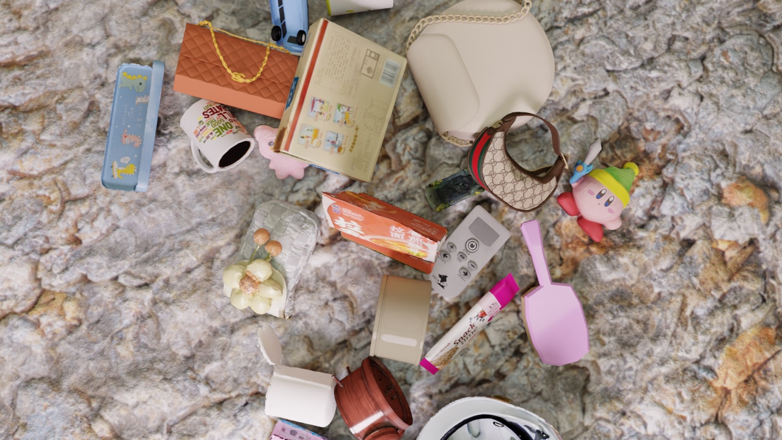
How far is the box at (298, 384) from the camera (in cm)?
85.2
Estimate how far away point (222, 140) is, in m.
0.847
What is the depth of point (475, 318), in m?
0.867
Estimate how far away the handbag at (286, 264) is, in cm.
84.5
